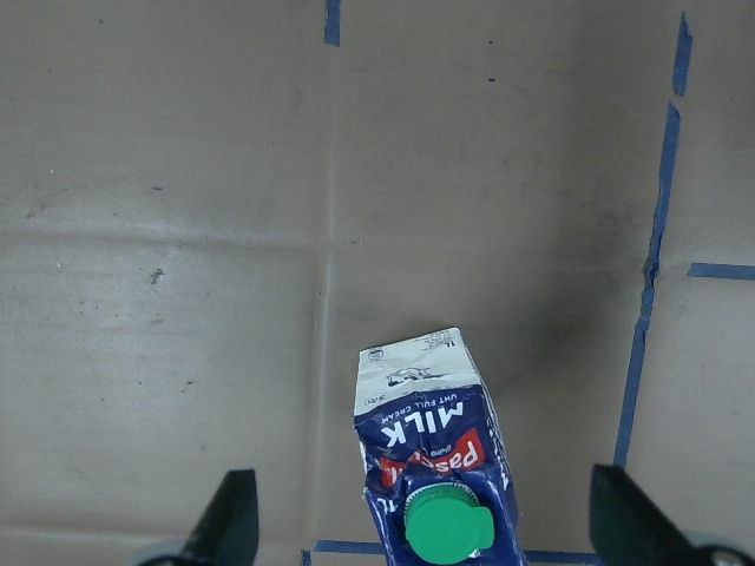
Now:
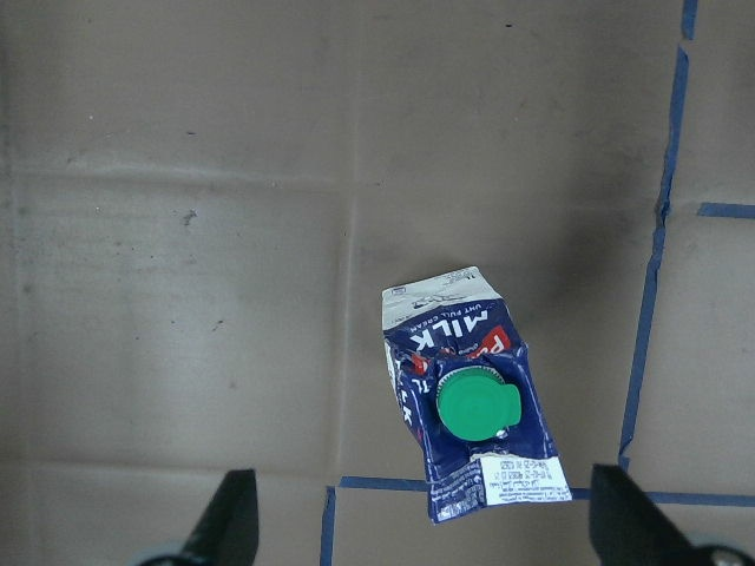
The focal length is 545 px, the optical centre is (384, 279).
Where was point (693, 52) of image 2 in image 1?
[684, 108]
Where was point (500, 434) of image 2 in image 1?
[472, 555]
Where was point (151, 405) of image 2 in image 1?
[118, 467]
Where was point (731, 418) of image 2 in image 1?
[720, 480]
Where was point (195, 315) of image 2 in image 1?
[163, 376]
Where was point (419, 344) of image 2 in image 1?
[390, 439]
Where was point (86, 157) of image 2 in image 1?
[47, 213]
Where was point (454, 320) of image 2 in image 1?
[428, 411]
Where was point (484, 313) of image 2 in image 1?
[459, 405]
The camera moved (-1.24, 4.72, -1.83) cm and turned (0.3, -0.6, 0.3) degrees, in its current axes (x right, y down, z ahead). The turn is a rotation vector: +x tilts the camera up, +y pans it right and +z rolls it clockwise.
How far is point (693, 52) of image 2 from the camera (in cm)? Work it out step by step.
In image 1: (684, 108)
Lens distortion: small
Corrected for the turn = (684, 108) rotated by (-0.3, 0.6, -0.3) degrees = (690, 109)
Disparity in y = 109 - 52 = 57 px
Pixels from centre = 109 - 279 = -170 px
Depth = (focal length * move down - pixels from centre * move ahead) / disparity = (545 * 4.72 - (-170) * (-1.83)) / 57 = (2572.4 - 311.1) / 57 = 2261.3 / 57 = 39.7 cm
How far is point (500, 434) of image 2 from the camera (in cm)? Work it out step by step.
In image 1: (472, 555)
Lens distortion: small
Corrected for the turn = (472, 555) rotated by (-0.3, 0.6, -0.3) degrees = (480, 559)
Disparity in y = 559 - 434 = 125 px
Pixels from centre = 559 - 279 = 280 px
Depth = (focal length * move down - pixels from centre * move ahead) / disparity = (545 * 4.72 - 280 * (-1.83)) / 125 = (2572.4 - (-512.4)) / 125 = 3084.8 / 125 = 24.7 cm
